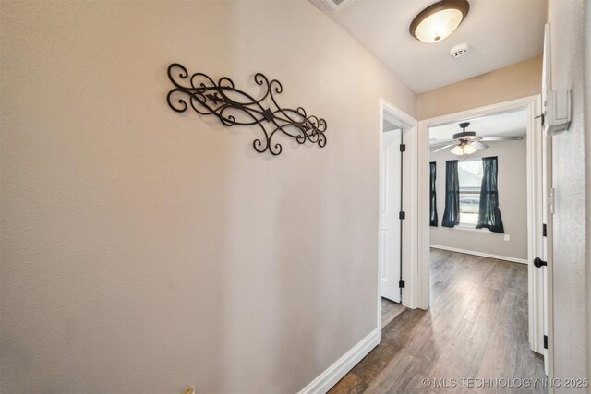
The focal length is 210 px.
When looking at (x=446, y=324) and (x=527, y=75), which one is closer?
(x=527, y=75)

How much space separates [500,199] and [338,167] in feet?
16.4

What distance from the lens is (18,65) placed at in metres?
0.56

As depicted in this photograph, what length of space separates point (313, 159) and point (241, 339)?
1.05 metres

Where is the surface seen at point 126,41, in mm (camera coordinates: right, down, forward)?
(-582, -532, 712)

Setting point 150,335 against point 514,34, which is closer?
point 150,335

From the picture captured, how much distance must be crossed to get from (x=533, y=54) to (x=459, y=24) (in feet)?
3.03

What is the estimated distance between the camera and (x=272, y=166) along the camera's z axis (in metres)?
1.12

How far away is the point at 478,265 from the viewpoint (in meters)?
4.05

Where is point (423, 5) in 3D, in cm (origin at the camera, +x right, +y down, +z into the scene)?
(82, -123, 133)

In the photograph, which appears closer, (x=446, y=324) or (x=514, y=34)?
(x=514, y=34)

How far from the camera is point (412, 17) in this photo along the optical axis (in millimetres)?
1418

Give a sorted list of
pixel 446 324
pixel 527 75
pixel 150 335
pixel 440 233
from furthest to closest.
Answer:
pixel 440 233
pixel 446 324
pixel 527 75
pixel 150 335

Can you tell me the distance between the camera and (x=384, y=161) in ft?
8.82

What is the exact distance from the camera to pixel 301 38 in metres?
1.25

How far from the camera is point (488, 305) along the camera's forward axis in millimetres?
2555

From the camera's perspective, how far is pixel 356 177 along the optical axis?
5.44ft

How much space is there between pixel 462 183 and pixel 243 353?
5848 millimetres

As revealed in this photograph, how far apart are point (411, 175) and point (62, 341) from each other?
2.80 meters

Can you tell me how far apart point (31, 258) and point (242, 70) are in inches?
39.9

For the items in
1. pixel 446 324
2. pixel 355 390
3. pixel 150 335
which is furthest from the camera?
pixel 446 324

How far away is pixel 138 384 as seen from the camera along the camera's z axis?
0.75m

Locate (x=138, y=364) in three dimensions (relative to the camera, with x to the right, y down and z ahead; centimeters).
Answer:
(-57, 61, 75)
